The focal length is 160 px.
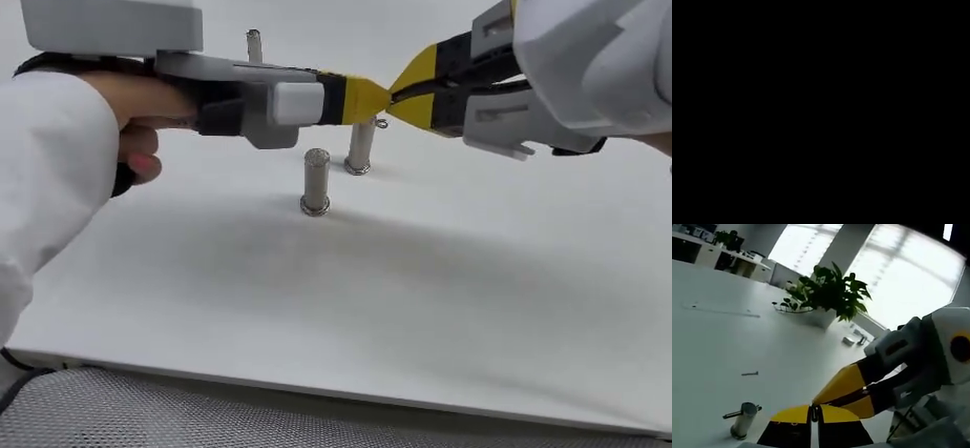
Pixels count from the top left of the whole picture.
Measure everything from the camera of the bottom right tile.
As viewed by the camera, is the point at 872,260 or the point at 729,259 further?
the point at 729,259

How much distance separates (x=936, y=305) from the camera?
1.935 meters

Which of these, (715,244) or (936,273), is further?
(715,244)

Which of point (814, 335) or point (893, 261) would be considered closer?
point (814, 335)

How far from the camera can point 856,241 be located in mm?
2534

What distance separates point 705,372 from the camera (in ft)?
0.722

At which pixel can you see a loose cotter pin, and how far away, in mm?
[749, 373], 294 mm

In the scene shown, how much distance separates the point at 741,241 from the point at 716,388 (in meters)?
3.824

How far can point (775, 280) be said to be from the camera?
1578 millimetres

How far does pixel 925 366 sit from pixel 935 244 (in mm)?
2945

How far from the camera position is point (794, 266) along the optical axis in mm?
3330

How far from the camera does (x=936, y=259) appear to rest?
188.7 cm

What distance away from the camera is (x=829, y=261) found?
2787 millimetres

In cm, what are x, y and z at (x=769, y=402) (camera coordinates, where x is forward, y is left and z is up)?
(25.9, 9.1, -11.8)

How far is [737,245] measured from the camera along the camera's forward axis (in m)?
2.827

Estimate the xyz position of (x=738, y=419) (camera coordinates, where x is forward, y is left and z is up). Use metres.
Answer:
(0.155, 0.096, -0.099)

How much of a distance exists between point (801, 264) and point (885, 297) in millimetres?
1922

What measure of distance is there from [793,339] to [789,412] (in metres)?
0.469
